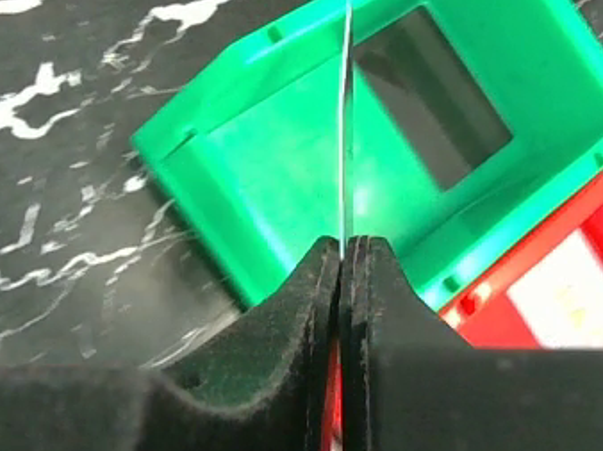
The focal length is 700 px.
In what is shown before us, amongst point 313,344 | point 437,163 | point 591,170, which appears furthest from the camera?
point 437,163

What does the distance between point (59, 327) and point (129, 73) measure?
0.366 feet

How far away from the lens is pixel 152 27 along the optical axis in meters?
0.323

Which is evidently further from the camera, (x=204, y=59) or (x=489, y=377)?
(x=204, y=59)

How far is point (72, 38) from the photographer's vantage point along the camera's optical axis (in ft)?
1.028

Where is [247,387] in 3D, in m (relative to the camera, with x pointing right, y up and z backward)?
(-0.005, -0.016, -0.072)

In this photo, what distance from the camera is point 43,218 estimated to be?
11.89 inches

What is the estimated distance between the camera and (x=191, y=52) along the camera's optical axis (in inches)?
12.81

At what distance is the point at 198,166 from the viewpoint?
0.901 feet

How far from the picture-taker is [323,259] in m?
0.129

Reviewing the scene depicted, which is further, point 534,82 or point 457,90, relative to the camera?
point 457,90

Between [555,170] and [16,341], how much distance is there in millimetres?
230

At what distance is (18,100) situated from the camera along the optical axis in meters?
0.305

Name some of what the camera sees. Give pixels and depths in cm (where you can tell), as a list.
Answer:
- dark card [427,93]: 34.8 cm
- thin card [345,120]
- green bin [257,147]: 32.6 cm
- pale card [578,298]: 35.3 cm

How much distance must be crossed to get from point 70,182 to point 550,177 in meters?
0.201

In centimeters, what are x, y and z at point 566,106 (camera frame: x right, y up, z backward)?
(12.4, 5.5, -31.4)

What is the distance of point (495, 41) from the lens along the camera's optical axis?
0.328 meters

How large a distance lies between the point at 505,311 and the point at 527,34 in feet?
0.442
